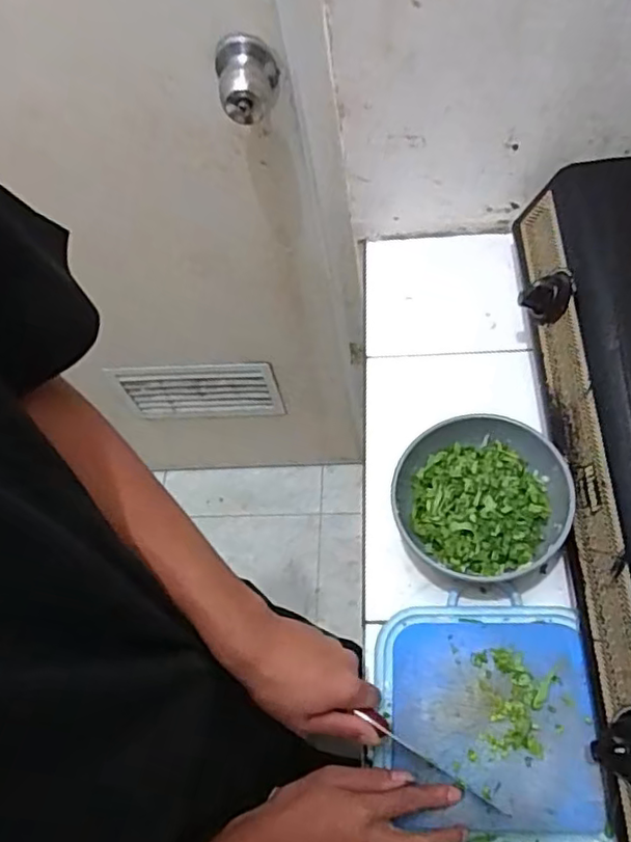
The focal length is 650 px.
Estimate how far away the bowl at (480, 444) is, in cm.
61.3
